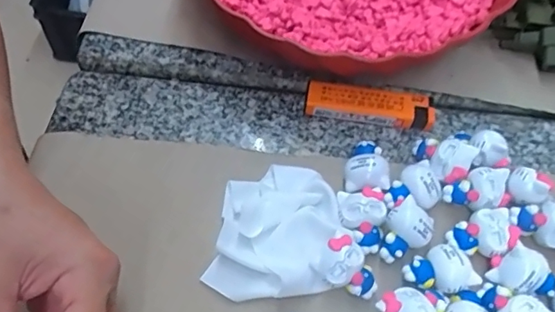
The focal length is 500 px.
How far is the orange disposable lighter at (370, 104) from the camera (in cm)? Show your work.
Endpoints: (305, 98), (435, 114)
Actual size ≈ 8.5 cm
Size in the image = √((435 - 305)² + (114 - 98)²) = 131 px
Distance = focal length × actual size / size in the image = 500 × 8.5 / 131 = 32.4 cm
